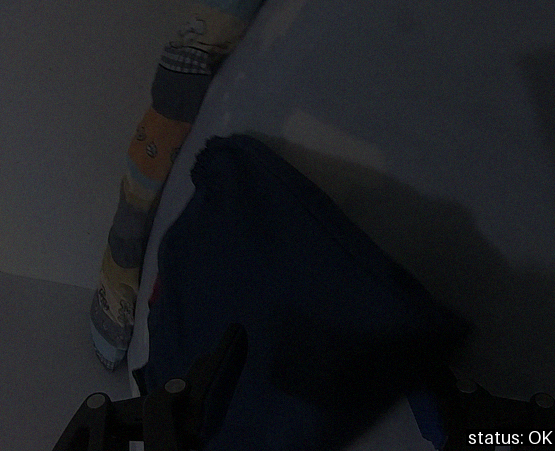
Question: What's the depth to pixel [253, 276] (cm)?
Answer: 15.9 cm.

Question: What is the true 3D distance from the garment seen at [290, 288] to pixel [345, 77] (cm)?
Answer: 12.1 cm.

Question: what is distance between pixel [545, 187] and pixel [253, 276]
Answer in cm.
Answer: 14.3 cm.

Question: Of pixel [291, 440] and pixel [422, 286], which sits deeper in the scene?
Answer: Pixel [291, 440].

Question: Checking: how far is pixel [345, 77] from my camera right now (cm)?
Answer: 15.0 cm.

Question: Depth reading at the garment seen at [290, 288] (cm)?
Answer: 13.3 cm.

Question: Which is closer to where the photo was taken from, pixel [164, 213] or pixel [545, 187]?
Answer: Pixel [545, 187].

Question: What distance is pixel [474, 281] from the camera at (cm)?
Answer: 7.8 cm.

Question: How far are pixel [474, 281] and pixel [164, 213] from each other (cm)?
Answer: 64.2 cm.

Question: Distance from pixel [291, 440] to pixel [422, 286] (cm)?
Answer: 10.0 cm.

